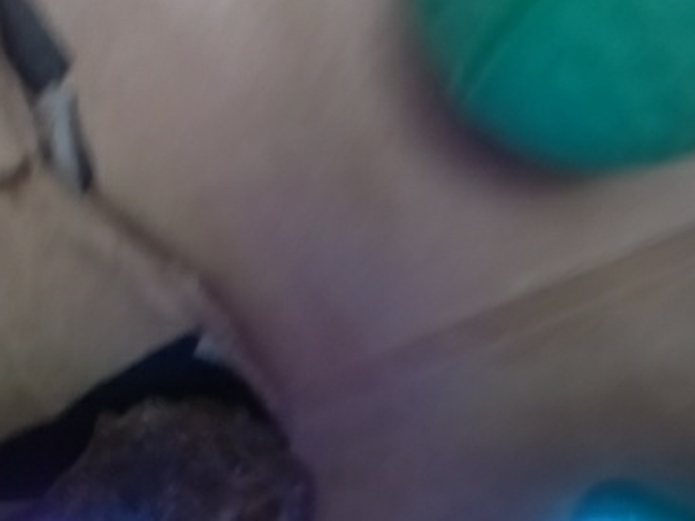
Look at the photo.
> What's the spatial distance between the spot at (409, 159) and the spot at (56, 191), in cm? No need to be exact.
about 4 cm
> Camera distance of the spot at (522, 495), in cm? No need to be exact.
about 8 cm
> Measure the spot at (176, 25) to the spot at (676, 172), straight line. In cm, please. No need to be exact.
about 6 cm
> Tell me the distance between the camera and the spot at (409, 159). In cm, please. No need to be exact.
about 7 cm
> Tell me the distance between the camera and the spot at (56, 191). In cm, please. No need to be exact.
about 7 cm
